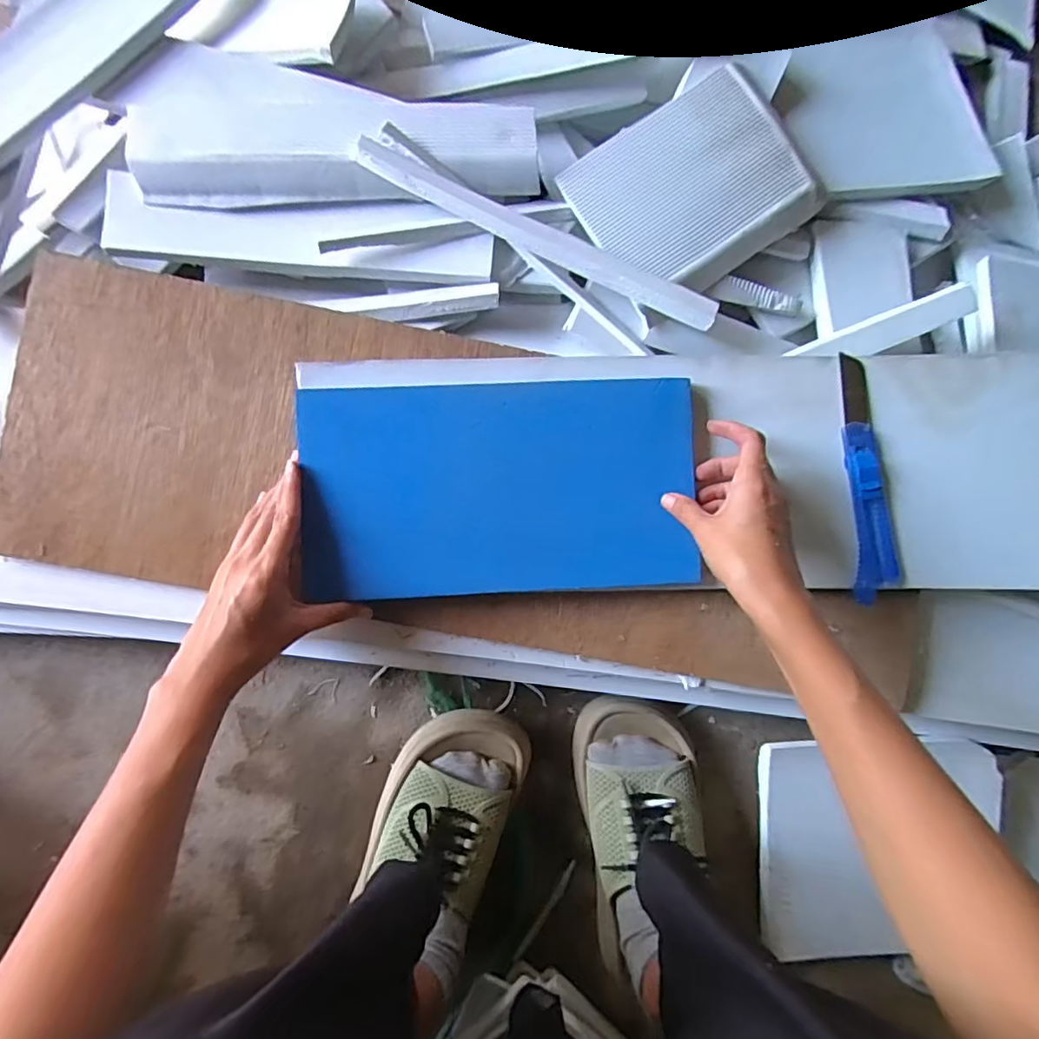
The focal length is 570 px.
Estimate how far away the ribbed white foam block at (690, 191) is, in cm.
45.3
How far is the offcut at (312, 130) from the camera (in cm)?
42.0
